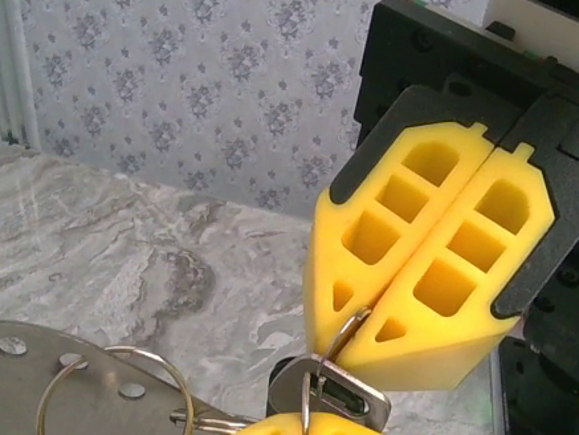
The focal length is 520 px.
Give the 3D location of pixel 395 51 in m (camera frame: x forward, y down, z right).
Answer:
(0.149, -0.047, 0.030)

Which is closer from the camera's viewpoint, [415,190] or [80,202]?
[415,190]

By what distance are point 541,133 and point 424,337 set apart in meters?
0.055

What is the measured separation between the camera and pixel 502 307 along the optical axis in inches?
4.14

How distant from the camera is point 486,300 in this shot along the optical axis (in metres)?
0.107

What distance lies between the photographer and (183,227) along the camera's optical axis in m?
0.635

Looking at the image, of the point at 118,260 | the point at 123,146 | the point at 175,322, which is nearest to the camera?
the point at 175,322

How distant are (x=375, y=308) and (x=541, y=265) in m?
0.036

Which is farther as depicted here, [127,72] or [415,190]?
[127,72]

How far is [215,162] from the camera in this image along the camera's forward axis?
30.80 inches

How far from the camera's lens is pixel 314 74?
26.96 inches

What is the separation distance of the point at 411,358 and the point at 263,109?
0.646 meters

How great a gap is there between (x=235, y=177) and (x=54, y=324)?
376 mm

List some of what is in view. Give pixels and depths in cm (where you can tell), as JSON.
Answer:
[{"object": "keyring", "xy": [338, 336]}, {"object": "key", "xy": [329, 393], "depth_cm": 10.6}]

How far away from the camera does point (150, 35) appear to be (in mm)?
723

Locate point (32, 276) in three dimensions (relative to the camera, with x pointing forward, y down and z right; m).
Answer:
(0.520, 0.059, -0.258)

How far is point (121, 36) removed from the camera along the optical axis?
2.411 feet

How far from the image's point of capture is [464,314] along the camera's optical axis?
10.6cm
